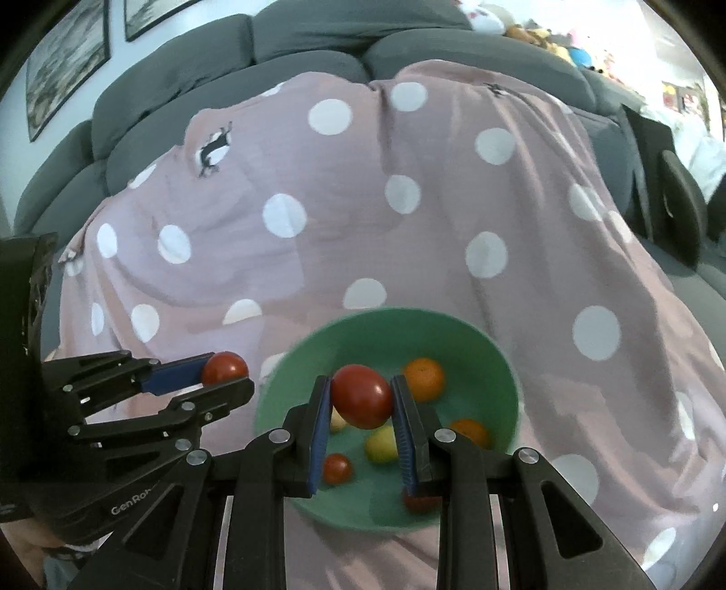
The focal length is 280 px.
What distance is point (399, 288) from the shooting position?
426 millimetres

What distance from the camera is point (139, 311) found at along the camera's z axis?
0.390 m

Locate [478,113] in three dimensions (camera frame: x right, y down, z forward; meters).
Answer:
(0.197, -0.333, 0.356)

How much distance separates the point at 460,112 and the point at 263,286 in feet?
1.468

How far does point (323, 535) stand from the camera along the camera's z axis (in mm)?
160

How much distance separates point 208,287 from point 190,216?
0.416 ft

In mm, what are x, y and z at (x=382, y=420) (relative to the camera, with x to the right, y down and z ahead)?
(8, 44, 107)

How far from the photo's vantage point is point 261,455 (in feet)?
0.226

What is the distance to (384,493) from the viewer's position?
0.657 ft

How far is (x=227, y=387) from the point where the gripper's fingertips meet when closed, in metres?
0.073

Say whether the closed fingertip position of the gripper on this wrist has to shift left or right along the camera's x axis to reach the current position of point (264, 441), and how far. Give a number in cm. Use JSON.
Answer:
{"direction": "left", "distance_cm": 3.0}

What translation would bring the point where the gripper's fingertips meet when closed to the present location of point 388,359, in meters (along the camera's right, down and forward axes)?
(0.027, 0.015, 0.166)

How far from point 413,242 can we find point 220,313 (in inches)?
13.52

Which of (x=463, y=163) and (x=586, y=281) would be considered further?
(x=463, y=163)

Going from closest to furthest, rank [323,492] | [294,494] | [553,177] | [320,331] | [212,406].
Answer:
[294,494], [212,406], [323,492], [320,331], [553,177]

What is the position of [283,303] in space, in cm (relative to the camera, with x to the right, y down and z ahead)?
(-12.9, -1.2, 44.8)

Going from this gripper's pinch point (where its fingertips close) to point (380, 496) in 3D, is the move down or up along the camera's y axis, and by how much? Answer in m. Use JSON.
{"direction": "down", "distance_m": 0.120}

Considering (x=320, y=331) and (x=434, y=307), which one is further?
(x=434, y=307)

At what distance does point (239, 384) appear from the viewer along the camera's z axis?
14.1 centimetres

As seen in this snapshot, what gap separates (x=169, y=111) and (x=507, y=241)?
74.4 cm

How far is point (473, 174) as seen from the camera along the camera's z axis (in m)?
0.375

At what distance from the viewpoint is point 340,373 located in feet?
0.384

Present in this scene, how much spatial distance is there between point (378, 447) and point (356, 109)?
0.459 metres

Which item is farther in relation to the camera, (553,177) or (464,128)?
(464,128)

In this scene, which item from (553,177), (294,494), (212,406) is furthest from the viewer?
(553,177)

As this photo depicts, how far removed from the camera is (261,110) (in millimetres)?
356

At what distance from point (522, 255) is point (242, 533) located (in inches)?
15.83
